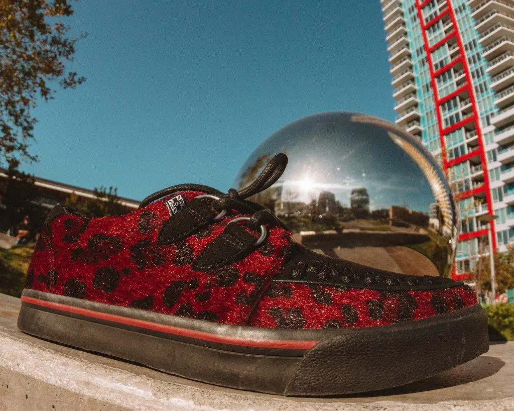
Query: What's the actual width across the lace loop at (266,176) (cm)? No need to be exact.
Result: 1
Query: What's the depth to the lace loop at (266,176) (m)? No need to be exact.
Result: 0.34
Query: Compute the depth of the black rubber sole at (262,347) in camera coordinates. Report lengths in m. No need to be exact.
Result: 0.28
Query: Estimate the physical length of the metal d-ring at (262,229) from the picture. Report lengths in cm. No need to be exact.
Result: 2
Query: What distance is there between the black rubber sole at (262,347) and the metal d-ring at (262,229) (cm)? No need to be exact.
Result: 7
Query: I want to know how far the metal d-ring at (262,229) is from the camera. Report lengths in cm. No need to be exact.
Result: 31
